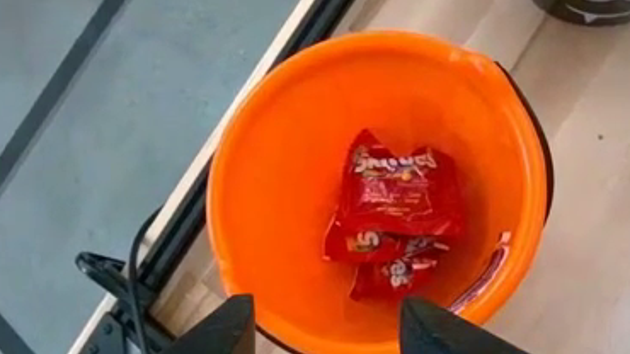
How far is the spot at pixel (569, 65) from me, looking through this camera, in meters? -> 0.40 m
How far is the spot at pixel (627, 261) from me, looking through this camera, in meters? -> 0.35 m
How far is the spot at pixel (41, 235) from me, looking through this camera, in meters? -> 1.51 m
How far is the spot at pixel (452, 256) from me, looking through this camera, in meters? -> 0.35 m
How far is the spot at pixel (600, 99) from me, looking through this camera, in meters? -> 0.38 m
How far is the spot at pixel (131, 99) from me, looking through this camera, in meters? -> 1.54 m
